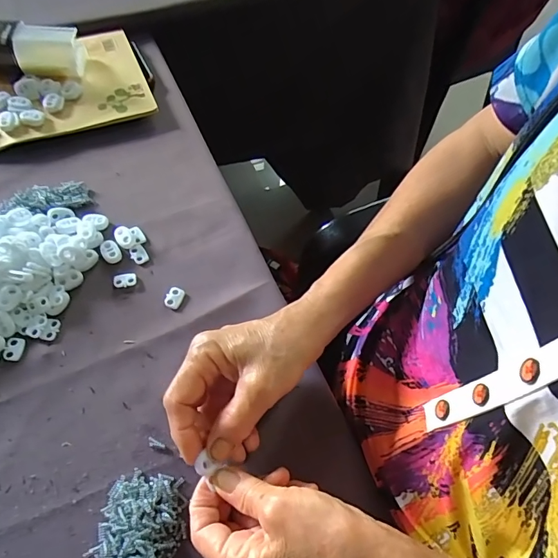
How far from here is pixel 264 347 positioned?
259 millimetres

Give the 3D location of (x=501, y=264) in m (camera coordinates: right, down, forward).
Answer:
(0.110, -0.006, 0.222)

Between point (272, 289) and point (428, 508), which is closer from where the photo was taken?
point (428, 508)

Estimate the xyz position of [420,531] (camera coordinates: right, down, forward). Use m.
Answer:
(0.088, 0.157, 0.256)

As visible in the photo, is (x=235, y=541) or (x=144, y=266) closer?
(x=235, y=541)

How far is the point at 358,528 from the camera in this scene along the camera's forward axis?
0.21m

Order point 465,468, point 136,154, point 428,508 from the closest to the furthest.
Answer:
point 465,468, point 428,508, point 136,154

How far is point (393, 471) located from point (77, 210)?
340 millimetres

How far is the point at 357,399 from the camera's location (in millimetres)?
318

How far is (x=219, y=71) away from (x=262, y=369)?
1.620 feet

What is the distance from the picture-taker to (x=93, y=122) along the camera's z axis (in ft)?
1.47

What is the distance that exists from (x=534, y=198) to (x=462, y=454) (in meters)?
0.13

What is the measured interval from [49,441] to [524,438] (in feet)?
0.97

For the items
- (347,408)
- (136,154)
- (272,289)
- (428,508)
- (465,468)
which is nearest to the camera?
(465,468)

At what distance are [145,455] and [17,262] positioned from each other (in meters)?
0.19

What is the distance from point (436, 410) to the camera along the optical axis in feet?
0.78

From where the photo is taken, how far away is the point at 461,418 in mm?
221

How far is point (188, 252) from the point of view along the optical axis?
38.7 cm

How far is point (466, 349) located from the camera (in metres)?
0.24

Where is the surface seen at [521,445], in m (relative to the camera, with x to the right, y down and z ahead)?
(0.112, 0.078, 0.197)

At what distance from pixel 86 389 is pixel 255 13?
0.49 meters

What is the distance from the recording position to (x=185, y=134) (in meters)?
0.47

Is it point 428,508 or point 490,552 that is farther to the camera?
point 428,508
